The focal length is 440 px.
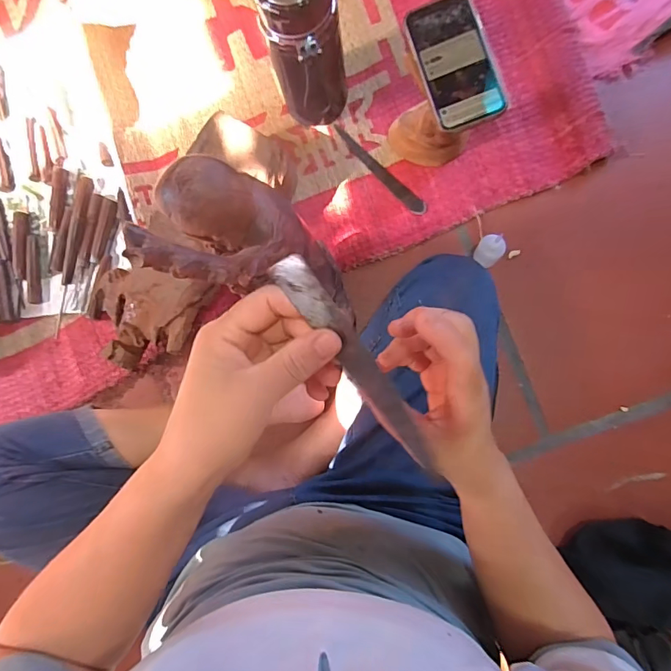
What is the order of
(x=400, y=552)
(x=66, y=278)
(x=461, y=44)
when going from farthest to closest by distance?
(x=66, y=278) → (x=461, y=44) → (x=400, y=552)

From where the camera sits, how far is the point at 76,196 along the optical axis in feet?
2.376

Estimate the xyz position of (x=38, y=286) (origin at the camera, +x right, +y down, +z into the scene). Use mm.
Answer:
(-485, -78, 714)

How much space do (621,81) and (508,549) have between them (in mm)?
684

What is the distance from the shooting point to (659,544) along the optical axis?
1.764 ft

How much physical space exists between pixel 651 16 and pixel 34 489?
0.989 metres

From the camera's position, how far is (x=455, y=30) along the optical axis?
1.657 feet

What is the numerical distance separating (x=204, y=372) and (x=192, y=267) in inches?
2.50

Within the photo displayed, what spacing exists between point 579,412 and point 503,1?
24.19 inches

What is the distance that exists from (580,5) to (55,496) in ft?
3.122

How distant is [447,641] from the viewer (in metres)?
0.255

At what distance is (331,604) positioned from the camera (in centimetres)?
27.6

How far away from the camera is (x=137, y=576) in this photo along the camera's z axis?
0.273 metres

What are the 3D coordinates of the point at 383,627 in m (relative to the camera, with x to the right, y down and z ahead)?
(0.030, 0.182, 0.261)

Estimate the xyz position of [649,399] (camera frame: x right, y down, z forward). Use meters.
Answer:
(0.435, 0.090, 0.604)

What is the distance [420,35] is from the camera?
0.510 meters

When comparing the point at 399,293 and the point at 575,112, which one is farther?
the point at 575,112

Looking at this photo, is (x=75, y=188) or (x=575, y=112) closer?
(x=575, y=112)

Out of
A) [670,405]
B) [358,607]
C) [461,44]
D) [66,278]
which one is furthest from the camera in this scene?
[66,278]

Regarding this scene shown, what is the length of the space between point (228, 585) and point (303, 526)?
7.7 centimetres

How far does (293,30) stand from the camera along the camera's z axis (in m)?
0.548

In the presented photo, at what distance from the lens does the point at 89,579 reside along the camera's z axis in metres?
0.260

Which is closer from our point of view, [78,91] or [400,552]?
[400,552]
